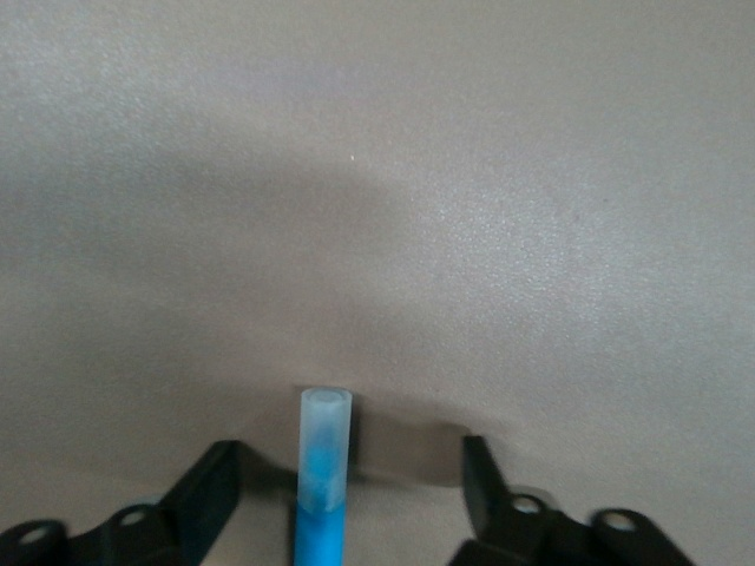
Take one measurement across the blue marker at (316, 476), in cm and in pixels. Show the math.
Actual size: about 1.4 cm
Edges: (298, 476), (345, 478)
Size in the image = sqrt((345 - 298)^2 + (478 - 476)^2) = 47 px
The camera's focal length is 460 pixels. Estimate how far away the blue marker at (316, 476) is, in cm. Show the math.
Distance = focal length * actual size / size in the image = 460 * 1.4 / 47 = 13.7 cm
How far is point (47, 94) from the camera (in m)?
0.123
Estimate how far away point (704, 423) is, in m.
0.153
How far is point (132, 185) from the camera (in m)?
0.128
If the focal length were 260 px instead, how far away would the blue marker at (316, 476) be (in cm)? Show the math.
Distance = focal length * actual size / size in the image = 260 * 1.4 / 47 = 7.7 cm
